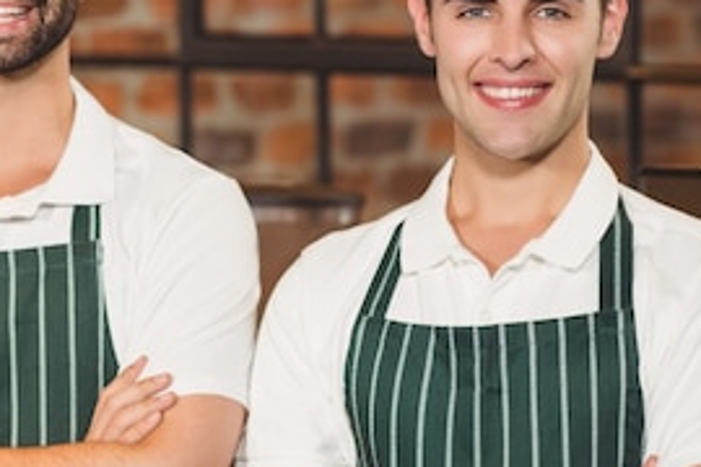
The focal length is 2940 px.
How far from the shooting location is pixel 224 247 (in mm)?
2779

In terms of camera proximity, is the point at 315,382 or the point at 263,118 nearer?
the point at 315,382

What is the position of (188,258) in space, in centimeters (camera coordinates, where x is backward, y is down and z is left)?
(-276, 2, 15)

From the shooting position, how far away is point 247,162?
174 inches

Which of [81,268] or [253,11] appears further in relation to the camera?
[253,11]

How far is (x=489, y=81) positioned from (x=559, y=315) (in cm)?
21

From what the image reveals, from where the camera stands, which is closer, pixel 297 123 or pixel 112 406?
pixel 112 406

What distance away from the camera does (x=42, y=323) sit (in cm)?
277

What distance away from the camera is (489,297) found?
255 centimetres

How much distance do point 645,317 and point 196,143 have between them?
2.05 meters

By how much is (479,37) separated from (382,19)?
5.83 feet

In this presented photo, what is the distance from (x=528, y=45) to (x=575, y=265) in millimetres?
198

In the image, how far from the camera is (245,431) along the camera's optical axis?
2.79 m

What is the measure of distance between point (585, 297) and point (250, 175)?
6.29 ft

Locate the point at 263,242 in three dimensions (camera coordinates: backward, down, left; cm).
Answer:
(-337, 1, 10)

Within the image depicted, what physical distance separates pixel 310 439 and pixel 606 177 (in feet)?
1.13

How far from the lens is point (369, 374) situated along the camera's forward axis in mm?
2563

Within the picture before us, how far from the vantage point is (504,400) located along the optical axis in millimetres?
2520

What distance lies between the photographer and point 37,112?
9.23 feet

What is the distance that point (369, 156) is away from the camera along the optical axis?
4262 mm

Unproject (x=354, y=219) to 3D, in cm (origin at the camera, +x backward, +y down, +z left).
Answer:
(-353, -2, 0)
